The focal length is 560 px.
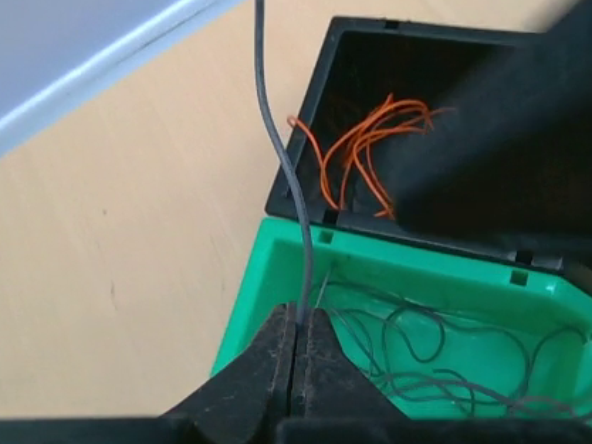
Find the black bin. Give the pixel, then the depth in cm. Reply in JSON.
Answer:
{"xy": [433, 34], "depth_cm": 28.6}

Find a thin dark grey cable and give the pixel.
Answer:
[261,94]

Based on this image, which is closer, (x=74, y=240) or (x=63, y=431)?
(x=63, y=431)

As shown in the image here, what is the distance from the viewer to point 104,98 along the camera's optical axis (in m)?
0.44

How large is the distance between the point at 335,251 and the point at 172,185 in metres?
0.17

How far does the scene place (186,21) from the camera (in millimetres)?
450

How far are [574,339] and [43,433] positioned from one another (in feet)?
0.88

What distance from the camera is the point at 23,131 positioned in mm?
458

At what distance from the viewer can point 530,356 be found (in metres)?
0.28

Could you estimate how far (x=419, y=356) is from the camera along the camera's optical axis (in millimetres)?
298

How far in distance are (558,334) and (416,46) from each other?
16.5 centimetres

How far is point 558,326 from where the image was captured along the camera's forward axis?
25.6 cm

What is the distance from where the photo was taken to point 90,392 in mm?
350

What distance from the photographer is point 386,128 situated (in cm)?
33.4

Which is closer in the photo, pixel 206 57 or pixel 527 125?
pixel 527 125

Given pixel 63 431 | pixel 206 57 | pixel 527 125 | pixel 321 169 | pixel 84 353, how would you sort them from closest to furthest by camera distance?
pixel 63 431, pixel 527 125, pixel 321 169, pixel 84 353, pixel 206 57

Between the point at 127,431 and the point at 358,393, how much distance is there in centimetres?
5.7

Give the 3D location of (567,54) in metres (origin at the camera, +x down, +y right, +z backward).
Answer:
(-0.019, 0.031, -0.064)

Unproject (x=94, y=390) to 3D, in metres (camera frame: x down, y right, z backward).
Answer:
(0.107, -0.127, -0.350)
